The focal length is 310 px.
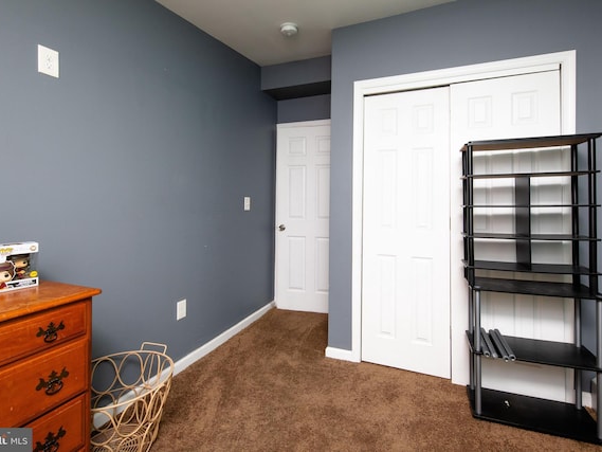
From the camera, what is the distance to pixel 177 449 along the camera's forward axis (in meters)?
1.49

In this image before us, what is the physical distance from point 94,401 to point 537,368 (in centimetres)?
255

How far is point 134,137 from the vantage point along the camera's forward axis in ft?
6.24

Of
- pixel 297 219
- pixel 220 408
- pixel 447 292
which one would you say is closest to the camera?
pixel 220 408

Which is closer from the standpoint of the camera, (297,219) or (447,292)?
(447,292)

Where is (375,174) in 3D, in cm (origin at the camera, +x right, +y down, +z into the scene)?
(55, -39, 234)

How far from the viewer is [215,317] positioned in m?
2.62

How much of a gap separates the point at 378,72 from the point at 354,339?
200cm

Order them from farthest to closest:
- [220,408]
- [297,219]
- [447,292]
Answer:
1. [297,219]
2. [447,292]
3. [220,408]

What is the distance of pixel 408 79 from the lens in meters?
2.20

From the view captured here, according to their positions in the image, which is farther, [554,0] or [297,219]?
[297,219]

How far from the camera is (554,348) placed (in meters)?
1.78

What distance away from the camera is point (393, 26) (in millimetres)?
2246

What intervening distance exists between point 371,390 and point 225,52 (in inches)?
113

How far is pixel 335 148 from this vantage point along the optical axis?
244 centimetres

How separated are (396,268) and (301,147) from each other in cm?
182

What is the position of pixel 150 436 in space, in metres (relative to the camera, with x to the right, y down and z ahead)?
(-0.74, 1.04, 1.53)

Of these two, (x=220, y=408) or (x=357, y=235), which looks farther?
(x=357, y=235)

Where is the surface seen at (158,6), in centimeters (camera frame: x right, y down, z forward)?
(-94, -144, 204)

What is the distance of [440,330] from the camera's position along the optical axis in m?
2.16

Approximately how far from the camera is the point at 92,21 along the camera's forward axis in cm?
164

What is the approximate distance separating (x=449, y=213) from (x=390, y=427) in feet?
4.45

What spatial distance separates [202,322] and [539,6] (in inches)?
122
